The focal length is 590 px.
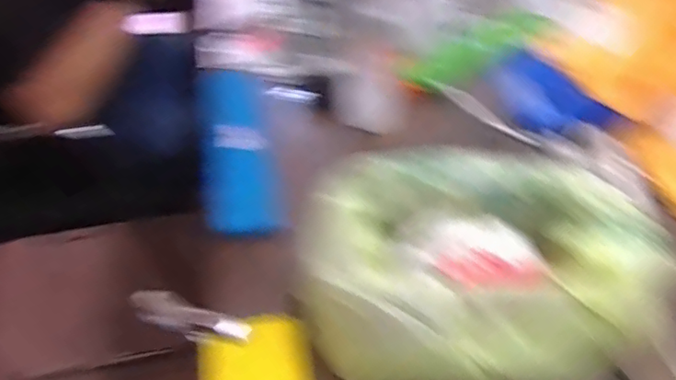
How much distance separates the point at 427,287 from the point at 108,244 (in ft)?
5.267

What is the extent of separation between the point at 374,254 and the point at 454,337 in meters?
0.101

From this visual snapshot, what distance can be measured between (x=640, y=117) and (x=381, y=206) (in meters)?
0.372

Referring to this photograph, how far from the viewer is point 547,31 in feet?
2.868

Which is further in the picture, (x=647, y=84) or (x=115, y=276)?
(x=115, y=276)

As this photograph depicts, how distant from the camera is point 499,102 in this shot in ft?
2.840

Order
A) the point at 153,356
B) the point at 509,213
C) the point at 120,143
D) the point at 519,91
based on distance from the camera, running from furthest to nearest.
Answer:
the point at 153,356 → the point at 120,143 → the point at 519,91 → the point at 509,213

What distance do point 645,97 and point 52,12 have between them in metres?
1.012

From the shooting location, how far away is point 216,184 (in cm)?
82.1

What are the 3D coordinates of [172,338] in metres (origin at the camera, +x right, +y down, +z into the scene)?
(-0.404, 0.362, 1.445)

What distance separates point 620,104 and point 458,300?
1.302 ft

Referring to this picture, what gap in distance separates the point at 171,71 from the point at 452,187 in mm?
967

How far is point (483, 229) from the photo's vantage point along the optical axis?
56.8 centimetres

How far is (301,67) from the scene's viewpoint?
93.5 cm

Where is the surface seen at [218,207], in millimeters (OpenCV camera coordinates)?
(-172, 25, 847)

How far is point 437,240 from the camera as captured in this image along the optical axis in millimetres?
575

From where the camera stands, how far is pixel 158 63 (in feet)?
4.425

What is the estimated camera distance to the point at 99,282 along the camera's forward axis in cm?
196.1

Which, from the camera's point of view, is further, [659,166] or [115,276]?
[115,276]

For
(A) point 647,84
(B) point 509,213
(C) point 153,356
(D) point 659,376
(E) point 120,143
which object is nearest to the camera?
(D) point 659,376

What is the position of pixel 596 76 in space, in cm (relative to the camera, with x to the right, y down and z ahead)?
(33.6, -14.7, 75.4)

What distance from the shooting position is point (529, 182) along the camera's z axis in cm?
56.1

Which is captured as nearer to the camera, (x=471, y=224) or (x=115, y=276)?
(x=471, y=224)
